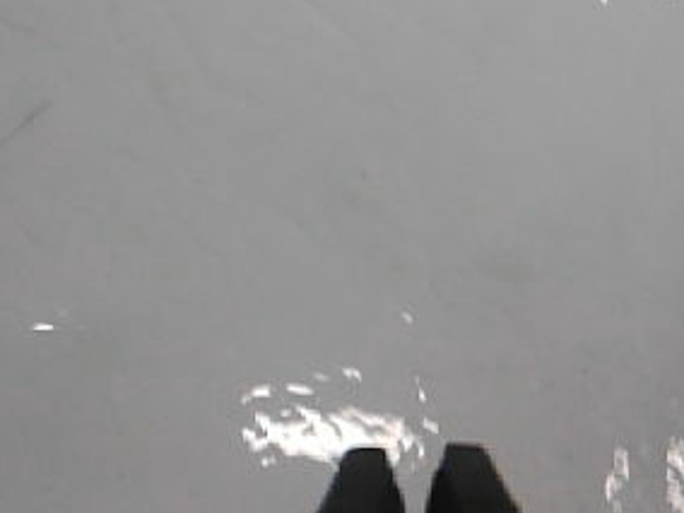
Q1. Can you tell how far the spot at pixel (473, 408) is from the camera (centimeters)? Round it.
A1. Around 31 centimeters.

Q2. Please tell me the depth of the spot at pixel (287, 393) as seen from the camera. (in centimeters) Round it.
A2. Around 30 centimeters.

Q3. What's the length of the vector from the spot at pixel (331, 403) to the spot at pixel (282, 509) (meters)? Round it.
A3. Around 0.03 meters.

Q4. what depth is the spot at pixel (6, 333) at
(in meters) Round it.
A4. Around 0.28 meters.

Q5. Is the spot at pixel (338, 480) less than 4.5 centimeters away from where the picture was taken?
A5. No.

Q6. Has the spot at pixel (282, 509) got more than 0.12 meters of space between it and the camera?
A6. Yes.

